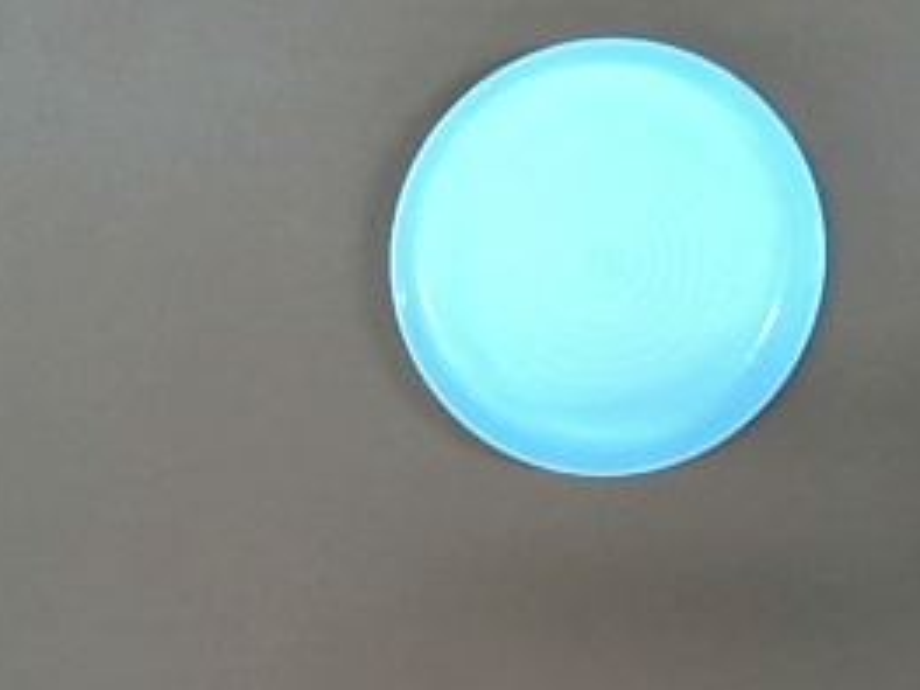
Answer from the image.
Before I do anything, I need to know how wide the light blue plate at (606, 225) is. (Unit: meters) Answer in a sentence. The light blue plate at (606, 225) measures 0.183 m across.
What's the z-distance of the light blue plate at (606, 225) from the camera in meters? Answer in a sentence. The distance between the camera and the light blue plate at (606, 225) comes out to 0.585 m.
